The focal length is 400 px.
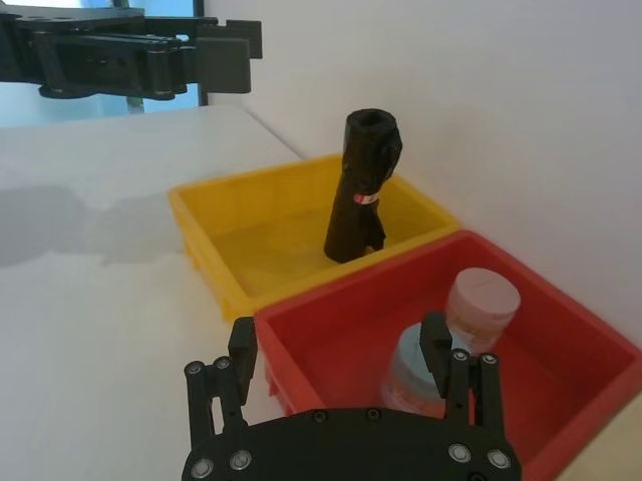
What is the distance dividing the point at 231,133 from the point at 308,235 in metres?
0.28

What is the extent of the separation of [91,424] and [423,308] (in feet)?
0.95

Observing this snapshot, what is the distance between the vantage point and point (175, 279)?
384mm

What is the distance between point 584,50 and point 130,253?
17.01 inches

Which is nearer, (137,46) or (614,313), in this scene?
(137,46)

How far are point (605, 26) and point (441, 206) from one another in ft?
0.65

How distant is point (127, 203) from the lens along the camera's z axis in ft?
1.54

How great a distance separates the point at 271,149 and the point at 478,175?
0.34 metres

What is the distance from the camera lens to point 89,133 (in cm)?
59.6

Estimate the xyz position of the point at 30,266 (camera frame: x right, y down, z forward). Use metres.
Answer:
(-0.285, 0.025, 0.381)

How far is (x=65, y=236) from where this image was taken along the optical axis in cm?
41.5

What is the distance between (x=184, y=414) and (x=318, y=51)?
452 mm

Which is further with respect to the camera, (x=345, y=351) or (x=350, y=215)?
(x=350, y=215)

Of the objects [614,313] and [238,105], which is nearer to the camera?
[614,313]

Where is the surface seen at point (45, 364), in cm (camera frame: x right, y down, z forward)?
(-21.9, 9.8, 30.9)

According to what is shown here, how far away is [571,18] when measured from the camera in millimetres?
278

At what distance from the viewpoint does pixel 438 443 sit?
0.10 m

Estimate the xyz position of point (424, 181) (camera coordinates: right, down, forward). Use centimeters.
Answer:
(11.1, -6.4, 42.9)

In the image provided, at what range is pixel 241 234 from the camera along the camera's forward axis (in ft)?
1.45

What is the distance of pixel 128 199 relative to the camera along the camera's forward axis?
0.48 metres

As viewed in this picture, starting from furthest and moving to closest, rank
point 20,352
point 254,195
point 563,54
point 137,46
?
point 254,195 > point 20,352 > point 563,54 > point 137,46

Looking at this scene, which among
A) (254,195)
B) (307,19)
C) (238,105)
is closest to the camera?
(254,195)

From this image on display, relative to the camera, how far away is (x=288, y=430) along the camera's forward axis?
107 millimetres
